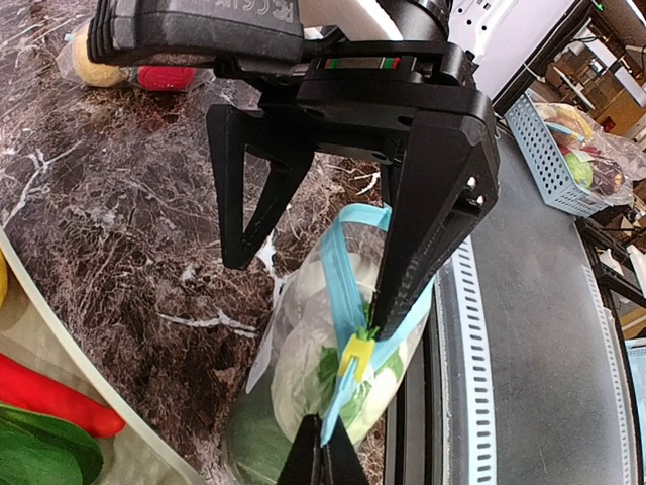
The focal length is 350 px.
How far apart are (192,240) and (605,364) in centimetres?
61.3

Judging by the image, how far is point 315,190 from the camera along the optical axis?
0.340 metres

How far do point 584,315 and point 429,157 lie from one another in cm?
54.5

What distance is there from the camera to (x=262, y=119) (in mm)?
157

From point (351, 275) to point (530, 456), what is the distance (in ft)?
1.064

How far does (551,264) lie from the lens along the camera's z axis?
45.6 centimetres

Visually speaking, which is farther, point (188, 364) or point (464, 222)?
point (188, 364)

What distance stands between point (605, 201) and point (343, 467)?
756 millimetres

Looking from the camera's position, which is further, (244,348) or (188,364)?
(244,348)

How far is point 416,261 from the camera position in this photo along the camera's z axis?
10.3 cm

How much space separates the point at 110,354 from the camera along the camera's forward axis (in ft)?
0.633

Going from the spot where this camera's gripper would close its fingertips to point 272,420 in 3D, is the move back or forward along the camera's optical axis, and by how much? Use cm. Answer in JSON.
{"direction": "forward", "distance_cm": 2.3}

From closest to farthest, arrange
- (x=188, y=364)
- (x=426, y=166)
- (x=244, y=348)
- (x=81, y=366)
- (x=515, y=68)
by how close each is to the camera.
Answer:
(x=426, y=166), (x=81, y=366), (x=188, y=364), (x=244, y=348), (x=515, y=68)

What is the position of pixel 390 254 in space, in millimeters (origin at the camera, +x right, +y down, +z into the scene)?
(24, 3, 107)

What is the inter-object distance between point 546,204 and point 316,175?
49.0 centimetres

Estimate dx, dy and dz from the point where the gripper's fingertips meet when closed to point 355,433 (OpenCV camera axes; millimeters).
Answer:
(11, 9, 10)

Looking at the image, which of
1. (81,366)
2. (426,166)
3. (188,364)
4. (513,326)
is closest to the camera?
(426,166)

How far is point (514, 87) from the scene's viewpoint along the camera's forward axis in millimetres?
578

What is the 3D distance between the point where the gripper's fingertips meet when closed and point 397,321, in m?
0.045

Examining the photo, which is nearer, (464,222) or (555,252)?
(464,222)

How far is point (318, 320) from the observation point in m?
0.126

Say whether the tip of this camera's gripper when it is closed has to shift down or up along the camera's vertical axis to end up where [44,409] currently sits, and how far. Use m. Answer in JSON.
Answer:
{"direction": "down", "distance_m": 0.037}

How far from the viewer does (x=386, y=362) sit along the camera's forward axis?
0.381 feet

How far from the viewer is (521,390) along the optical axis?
30.4cm

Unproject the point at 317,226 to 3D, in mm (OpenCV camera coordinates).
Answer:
(3, -16, 316)

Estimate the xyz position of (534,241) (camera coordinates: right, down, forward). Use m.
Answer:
(0.341, -0.003, 0.464)

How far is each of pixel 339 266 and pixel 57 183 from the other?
0.256m
